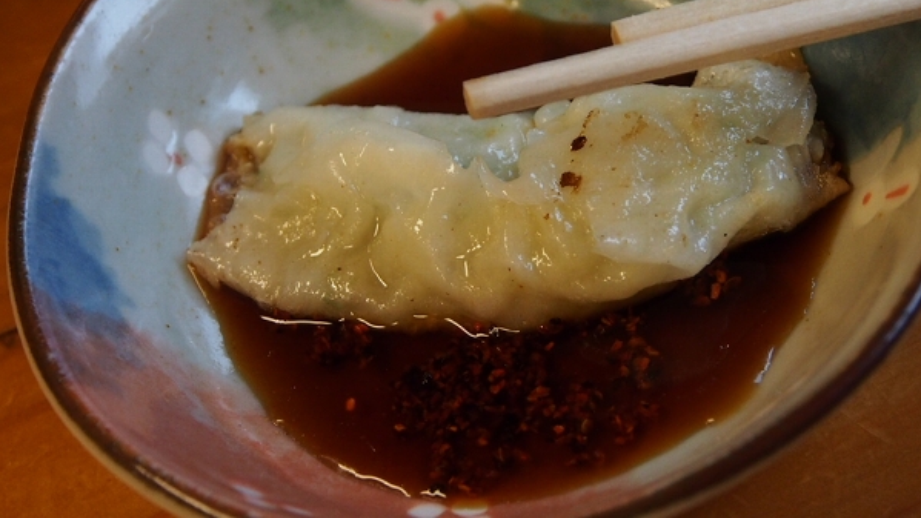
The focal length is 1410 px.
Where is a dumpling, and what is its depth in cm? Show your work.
Pixel: (511, 200)
Opposite edges: (188, 251), (829, 163)
Span in pixels = sqrt((829 - 188)^2 + (251 - 163)^2) = 647 px
Real span ≈ 8.2 cm
Depth = focal length * real span / span in pixels = 1410 * 8.2 / 647 = 17.9 cm
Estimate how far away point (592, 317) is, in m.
0.18
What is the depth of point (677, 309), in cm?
17.6
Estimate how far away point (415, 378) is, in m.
0.17
